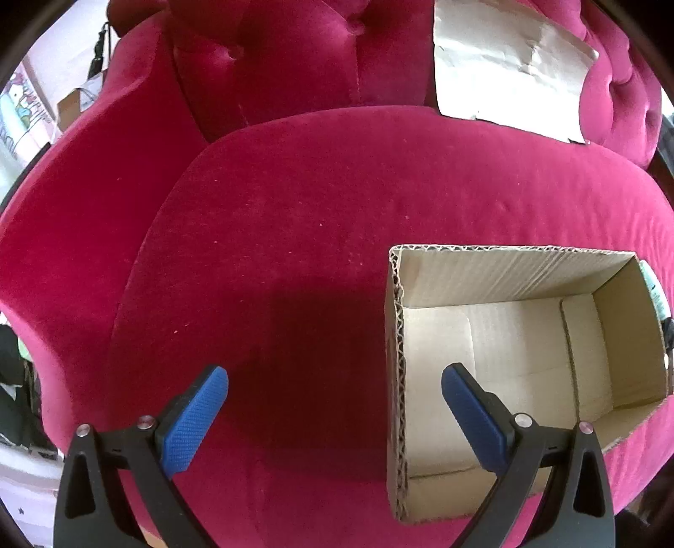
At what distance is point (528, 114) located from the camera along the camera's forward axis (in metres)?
0.241

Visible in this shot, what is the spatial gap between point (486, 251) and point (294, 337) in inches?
6.16

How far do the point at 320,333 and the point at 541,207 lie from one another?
0.863 ft

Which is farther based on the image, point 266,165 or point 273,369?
point 266,165

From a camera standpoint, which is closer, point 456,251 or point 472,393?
point 472,393

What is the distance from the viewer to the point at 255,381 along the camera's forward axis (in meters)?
0.193

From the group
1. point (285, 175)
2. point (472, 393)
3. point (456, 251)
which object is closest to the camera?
point (472, 393)

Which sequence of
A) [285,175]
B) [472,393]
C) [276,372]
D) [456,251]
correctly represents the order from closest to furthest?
[472,393], [456,251], [276,372], [285,175]

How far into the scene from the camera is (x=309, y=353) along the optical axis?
7.81 inches

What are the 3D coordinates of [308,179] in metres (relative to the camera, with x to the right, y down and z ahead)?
(-0.031, -0.117, 0.283)

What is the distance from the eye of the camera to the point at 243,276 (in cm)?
24.2

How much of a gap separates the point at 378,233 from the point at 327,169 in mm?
110

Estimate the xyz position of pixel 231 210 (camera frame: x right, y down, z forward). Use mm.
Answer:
(-125, -84, 287)

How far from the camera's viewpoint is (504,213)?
0.214 metres

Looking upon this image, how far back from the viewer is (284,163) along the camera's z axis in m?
0.305

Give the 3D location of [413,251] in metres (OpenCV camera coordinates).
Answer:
(0.043, -0.016, 0.137)

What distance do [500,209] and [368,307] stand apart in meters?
0.169

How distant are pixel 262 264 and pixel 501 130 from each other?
1.138 ft

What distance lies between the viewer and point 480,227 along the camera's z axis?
0.704 feet

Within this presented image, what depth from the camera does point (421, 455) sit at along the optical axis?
143 millimetres

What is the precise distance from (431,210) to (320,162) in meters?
0.146

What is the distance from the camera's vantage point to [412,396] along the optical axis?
0.541 feet

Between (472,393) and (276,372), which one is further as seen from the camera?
(276,372)
